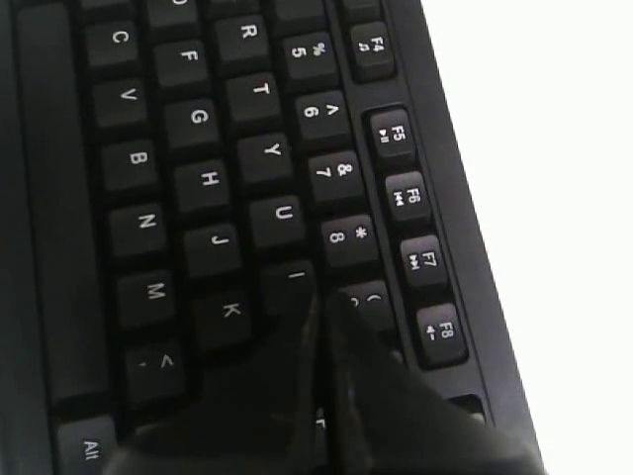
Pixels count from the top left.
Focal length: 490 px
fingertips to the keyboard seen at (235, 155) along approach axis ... 0.038 metres
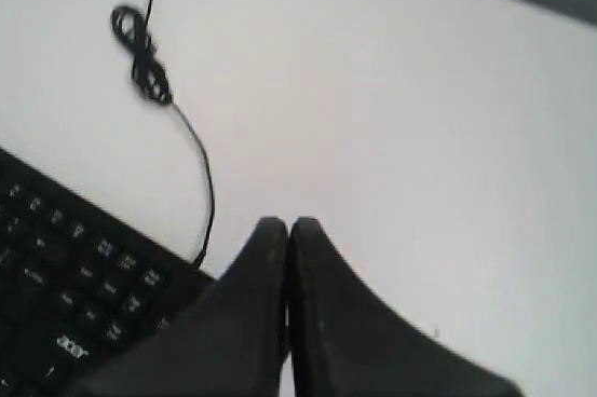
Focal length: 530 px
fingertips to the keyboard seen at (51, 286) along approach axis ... 0.191 metres
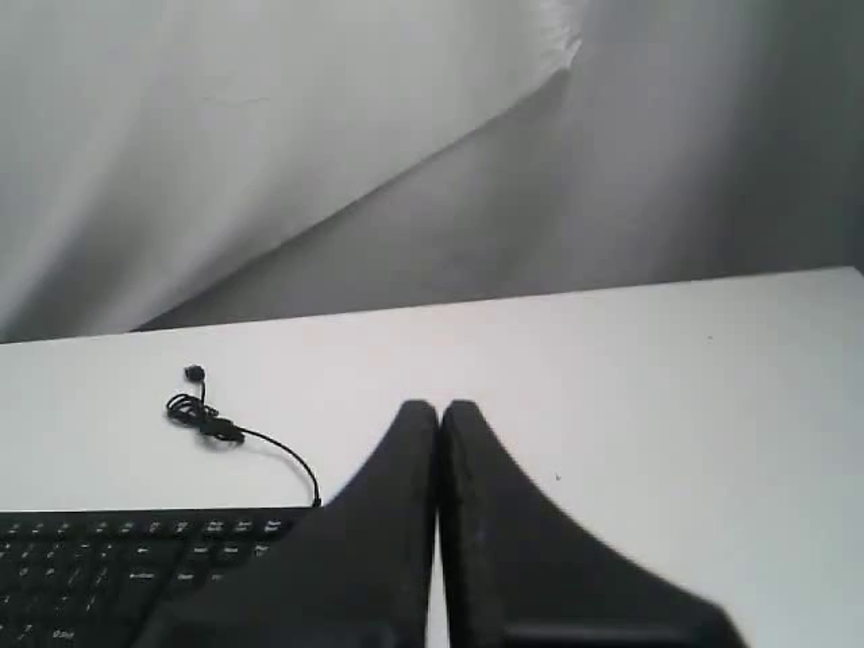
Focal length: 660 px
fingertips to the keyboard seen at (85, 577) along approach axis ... 0.213 metres
